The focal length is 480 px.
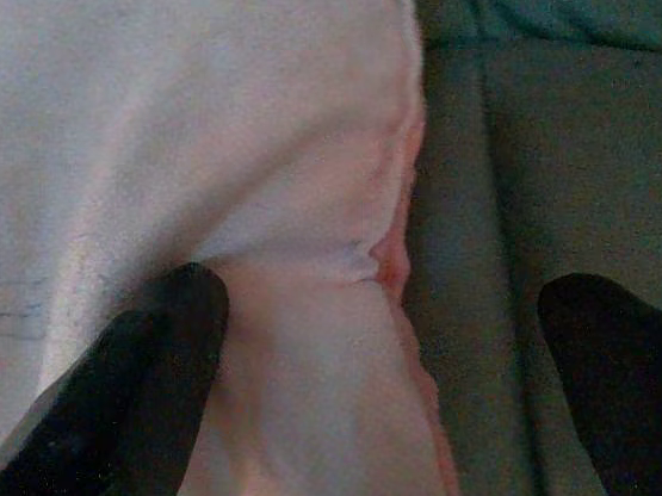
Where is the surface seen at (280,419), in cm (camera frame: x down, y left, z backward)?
(3.3, 1.0, -9.4)

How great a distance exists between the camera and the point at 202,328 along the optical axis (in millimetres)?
85

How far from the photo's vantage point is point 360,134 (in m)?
0.100

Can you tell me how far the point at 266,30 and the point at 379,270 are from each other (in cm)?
5.3

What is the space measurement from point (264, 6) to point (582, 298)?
3.20 inches

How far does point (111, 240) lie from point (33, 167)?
23 millimetres

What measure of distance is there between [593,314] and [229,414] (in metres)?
0.071

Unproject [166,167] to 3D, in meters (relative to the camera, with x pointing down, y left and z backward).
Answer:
(-0.015, 0.031, -0.092)

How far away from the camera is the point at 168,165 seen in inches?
3.62

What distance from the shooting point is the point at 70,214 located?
9.3 centimetres

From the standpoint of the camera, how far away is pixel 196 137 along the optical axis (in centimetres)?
9.3

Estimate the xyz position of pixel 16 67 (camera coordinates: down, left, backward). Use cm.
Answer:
(-3.5, 6.1, -9.5)

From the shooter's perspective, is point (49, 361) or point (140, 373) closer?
point (140, 373)

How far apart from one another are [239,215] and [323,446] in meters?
0.047

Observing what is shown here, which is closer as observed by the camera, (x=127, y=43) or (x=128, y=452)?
(x=128, y=452)

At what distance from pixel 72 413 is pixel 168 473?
1.9 centimetres

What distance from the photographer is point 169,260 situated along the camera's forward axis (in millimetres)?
94

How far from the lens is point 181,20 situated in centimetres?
9.3

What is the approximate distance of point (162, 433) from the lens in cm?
7.1

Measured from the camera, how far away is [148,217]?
0.091 metres
